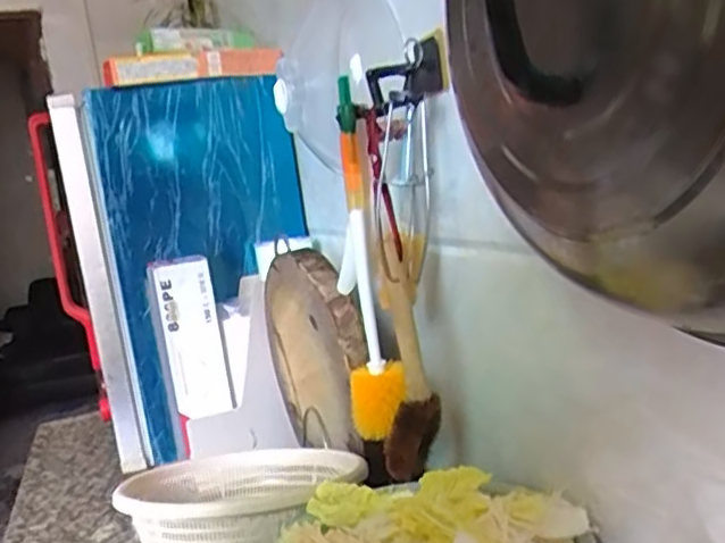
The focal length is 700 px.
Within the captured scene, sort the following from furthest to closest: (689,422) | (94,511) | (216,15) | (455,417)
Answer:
(216,15) → (94,511) → (455,417) → (689,422)

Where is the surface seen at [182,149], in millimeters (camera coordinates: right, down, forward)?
(-290, -197, 1132)

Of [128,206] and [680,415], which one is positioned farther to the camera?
[128,206]

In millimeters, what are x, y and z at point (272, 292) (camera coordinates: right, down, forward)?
(-130, 30, 1006)

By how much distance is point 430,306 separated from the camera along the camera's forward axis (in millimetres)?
802

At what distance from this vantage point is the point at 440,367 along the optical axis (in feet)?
2.65

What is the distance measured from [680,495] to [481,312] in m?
0.28

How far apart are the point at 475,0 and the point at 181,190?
0.82m

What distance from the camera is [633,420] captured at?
20.53 inches

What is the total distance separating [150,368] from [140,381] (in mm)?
26

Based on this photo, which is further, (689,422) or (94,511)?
(94,511)

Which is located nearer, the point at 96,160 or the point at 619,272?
the point at 619,272

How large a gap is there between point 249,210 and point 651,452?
81.1cm

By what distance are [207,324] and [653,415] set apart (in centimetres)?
72.8

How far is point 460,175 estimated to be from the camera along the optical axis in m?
0.67

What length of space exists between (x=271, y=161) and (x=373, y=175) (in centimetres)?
54.0

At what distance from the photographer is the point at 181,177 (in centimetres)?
113.4

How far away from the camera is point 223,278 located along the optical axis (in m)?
1.16

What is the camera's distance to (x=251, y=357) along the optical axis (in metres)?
1.12

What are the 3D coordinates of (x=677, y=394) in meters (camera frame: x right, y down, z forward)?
(0.215, 0.084, 0.478)

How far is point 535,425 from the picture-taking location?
673mm

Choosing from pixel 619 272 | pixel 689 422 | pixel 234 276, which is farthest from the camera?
pixel 234 276

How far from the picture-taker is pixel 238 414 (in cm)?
112.1
